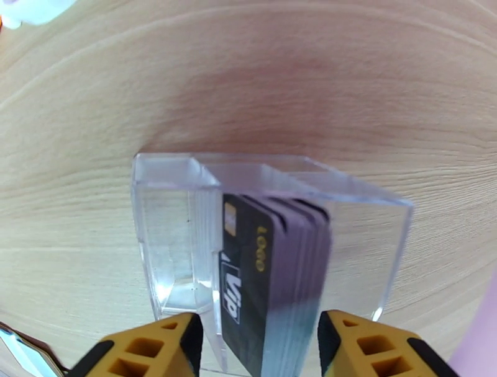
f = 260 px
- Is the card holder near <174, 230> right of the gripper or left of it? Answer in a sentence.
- Relative to the gripper, the card holder near <174, 230> is on the left.
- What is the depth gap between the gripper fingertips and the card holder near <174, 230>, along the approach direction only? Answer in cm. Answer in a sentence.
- Along the gripper's pointing direction, the card holder near <174, 230> lies ahead of the fingertips by 6.0 cm.
